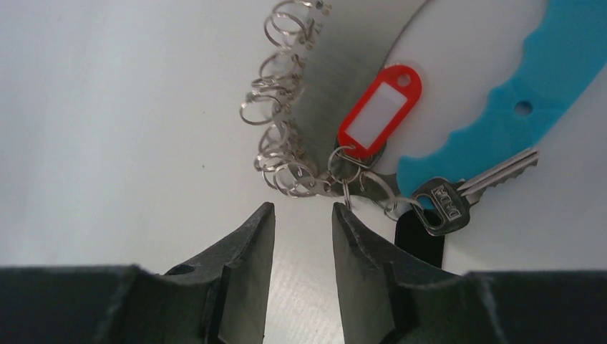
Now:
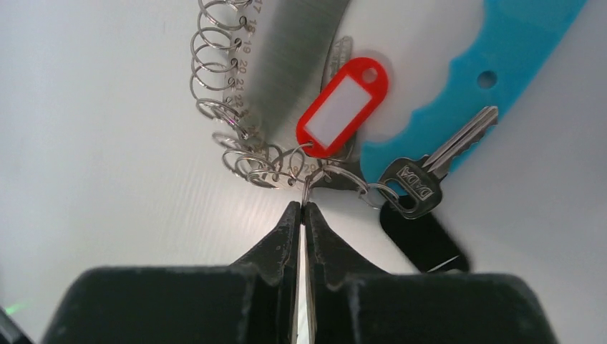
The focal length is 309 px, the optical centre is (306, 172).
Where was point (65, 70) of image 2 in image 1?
[116, 181]
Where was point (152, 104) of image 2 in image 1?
[189, 221]
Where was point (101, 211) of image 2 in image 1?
hidden
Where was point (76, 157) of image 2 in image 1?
[113, 253]
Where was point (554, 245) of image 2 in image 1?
out of view
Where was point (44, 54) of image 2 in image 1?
[100, 166]
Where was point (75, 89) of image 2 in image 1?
[122, 197]
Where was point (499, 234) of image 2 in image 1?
out of view
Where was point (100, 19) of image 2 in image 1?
[153, 147]
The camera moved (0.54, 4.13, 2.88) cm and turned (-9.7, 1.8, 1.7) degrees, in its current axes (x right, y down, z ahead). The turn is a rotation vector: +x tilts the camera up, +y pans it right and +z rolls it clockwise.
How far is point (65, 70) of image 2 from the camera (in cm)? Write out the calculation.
Same point in image 1: (116, 181)
Lens distortion: small
Without the rotation = (116, 181) rotated by (9.7, -1.8, -1.7) degrees = (100, 134)
Parallax in y = 134 - 70 = 64 px
Pixels from centre = 134 - 172 = -38 px
Depth = (focal length × move down - pixels from centre × move ahead) / parallax = (309 × 4.13 - (-38) × 2.88) / 64 = (1276.17 - (-109.44)) / 64 = 1385.61 / 64 = 21.7 cm
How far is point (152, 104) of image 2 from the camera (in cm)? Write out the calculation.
Same point in image 1: (189, 221)
Lens distortion: small
Without the rotation = (189, 221) rotated by (9.7, -1.8, -1.7) degrees = (180, 172)
Parallax in y = 172 - 104 = 68 px
Pixels from centre = 172 - 172 = 0 px
Depth = (focal length × move down - pixels from centre × move ahead) / parallax = (309 × 4.13 - 0 × 2.88) / 68 = (1276.17 - 0) / 68 = 1276.17 / 68 = 18.8 cm
